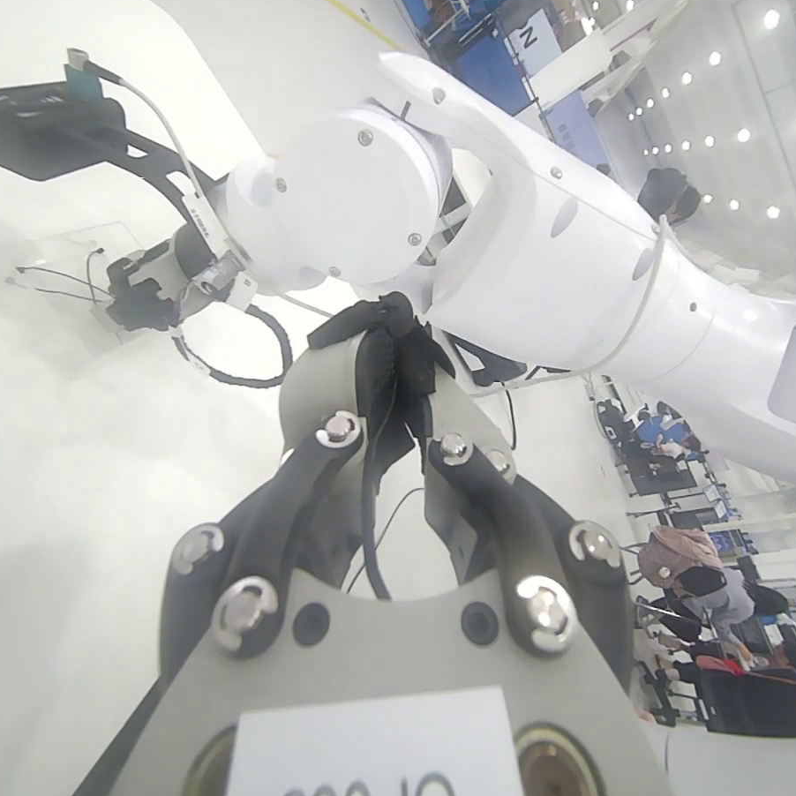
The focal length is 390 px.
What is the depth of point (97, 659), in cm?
25.1
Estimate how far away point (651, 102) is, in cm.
595.0
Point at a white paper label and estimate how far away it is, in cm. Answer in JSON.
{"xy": [429, 753], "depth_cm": 4.7}
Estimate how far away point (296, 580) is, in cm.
6.6
